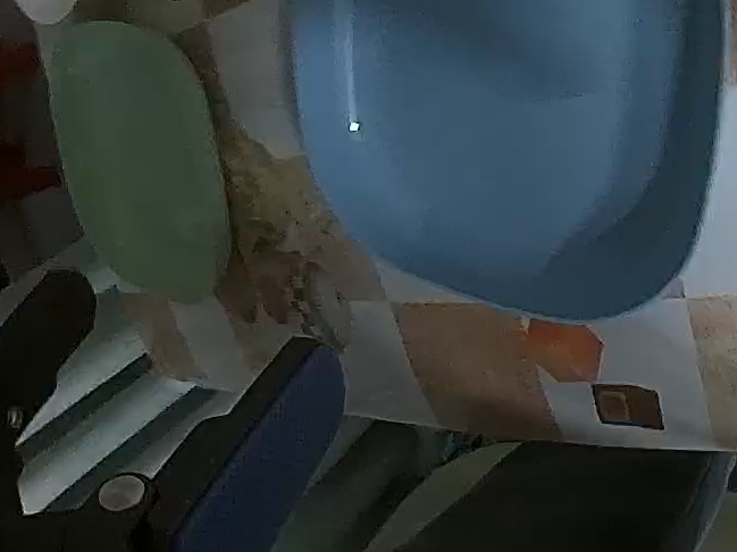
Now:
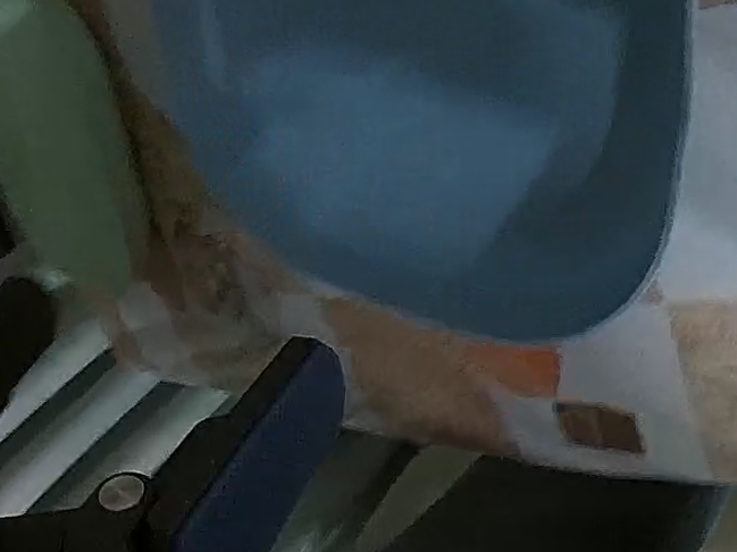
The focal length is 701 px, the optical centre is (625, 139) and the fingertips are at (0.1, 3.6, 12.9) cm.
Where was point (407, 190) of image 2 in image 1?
[489, 212]
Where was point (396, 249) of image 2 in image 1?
[477, 257]
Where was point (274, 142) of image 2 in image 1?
[390, 173]
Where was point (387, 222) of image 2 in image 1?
[470, 236]
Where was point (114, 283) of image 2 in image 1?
[185, 292]
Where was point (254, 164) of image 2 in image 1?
[370, 189]
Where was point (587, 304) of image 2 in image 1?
[630, 299]
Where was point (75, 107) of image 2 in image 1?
[174, 134]
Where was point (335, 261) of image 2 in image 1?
[425, 265]
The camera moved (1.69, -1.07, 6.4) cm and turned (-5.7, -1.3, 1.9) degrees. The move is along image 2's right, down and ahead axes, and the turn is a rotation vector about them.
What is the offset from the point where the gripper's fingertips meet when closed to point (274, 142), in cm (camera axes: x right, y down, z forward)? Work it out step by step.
Match in image 1: (390, 173)
Lens distortion: too large to triangulate
Depth ≈ 18.3 cm
Right of the camera ≈ -10.1 cm
Down from the camera ≈ 0.1 cm
Offset = (right, down, depth) − fingertips = (-10.1, 0.1, 18.3) − (0.1, 3.6, 12.9) = (-10.2, -3.5, 5.4) cm
Between the fingers? no
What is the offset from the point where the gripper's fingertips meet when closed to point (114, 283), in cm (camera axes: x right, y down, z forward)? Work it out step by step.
Match in image 1: (185, 292)
Lens distortion: too large to triangulate
Depth ≈ 25.3 cm
Right of the camera ≈ -23.5 cm
Down from the camera ≈ 6.6 cm
Offset = (right, down, depth) − fingertips = (-23.5, 6.6, 25.3) − (0.1, 3.6, 12.9) = (-23.6, 3.0, 12.4) cm
Between the fingers? no
